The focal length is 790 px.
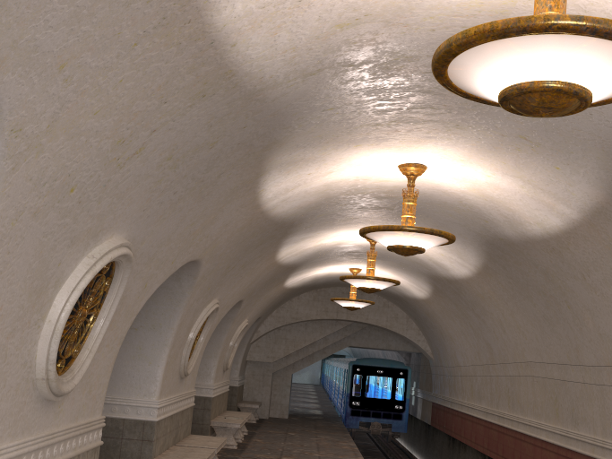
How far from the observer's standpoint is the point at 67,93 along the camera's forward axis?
358cm

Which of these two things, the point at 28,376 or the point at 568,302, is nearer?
the point at 28,376

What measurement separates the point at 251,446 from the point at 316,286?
630 centimetres

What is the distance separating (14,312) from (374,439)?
2781 cm

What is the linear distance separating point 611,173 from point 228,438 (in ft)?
36.1

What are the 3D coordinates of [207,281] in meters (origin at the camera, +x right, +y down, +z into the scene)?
(-1.24, 0.66, 10.02)

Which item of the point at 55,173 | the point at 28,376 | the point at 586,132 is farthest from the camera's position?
the point at 586,132

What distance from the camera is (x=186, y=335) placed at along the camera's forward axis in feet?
35.4

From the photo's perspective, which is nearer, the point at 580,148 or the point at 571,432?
the point at 580,148

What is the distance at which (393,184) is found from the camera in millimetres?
9273

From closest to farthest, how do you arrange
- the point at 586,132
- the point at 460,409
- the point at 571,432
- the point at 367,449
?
1. the point at 586,132
2. the point at 571,432
3. the point at 460,409
4. the point at 367,449

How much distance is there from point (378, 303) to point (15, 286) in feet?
61.1

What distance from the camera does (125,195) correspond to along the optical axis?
17.0ft

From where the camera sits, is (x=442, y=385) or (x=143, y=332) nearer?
(x=143, y=332)

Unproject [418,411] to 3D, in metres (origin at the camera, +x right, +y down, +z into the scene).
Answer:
(3.65, 5.94, 25.55)

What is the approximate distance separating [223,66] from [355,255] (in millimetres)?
11245

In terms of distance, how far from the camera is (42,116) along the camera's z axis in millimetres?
3539

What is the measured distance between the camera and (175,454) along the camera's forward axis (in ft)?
34.1

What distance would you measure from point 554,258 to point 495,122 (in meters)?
3.30

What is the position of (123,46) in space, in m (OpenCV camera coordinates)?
(-0.81, -0.81, 3.61)

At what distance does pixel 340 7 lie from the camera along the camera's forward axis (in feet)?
14.5

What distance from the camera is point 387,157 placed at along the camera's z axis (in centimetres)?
804

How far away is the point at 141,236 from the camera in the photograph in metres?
6.11
